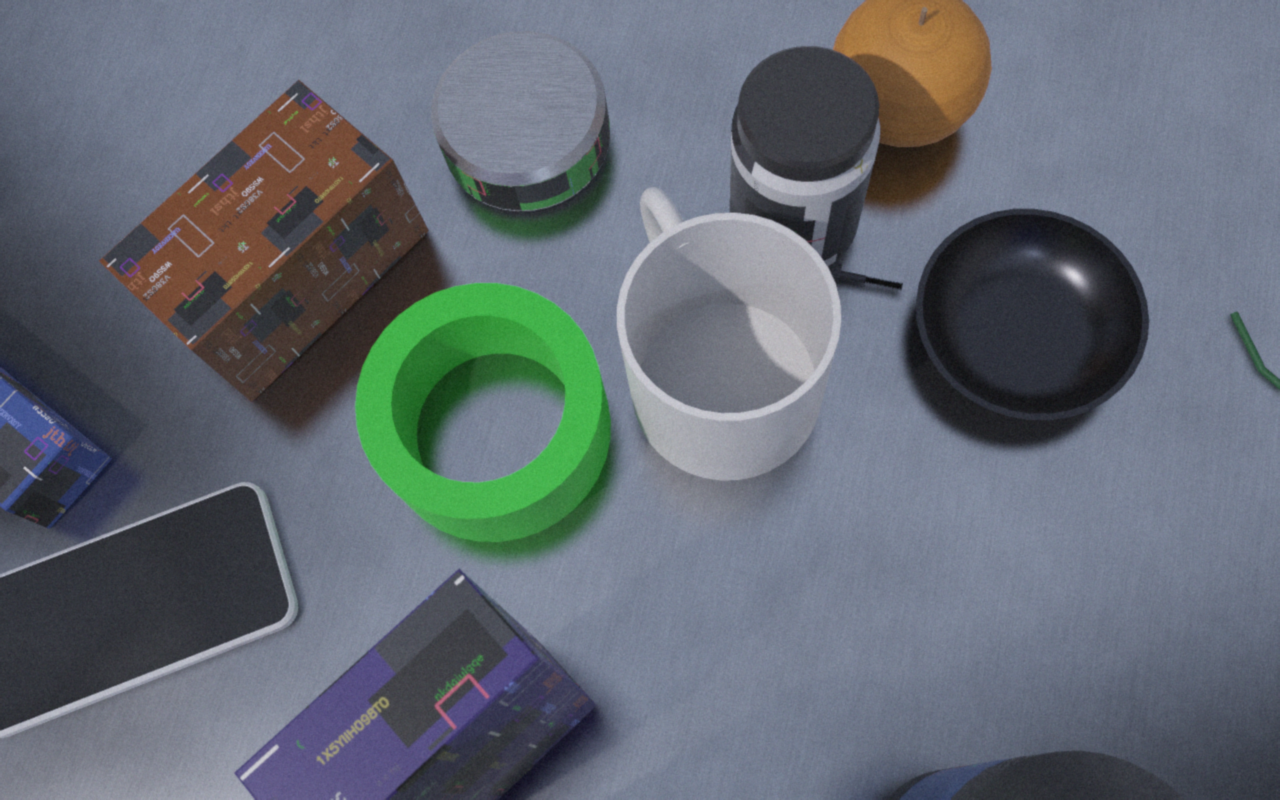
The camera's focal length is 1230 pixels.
Out of the mug at x=726, y=339 and the surface at x=515, y=764, closest to the camera is the surface at x=515, y=764.
The bowl at x=1032, y=314 has a depth from the camera of 57.5cm.
Relative to the camera, the box at x=271, y=240 sits at a depth of 53.4cm.
The image puts the surface at x=632, y=334 at a depth of 53.1cm.
The surface at x=987, y=528 is at a depth of 54.9cm.
The depth of the surface at x=9, y=708 is 54.2cm.
Along the camera's viewing axis, the surface at x=274, y=91 is 64.2cm out.
The distance from the camera to the surface at x=804, y=430 is 54.0cm.
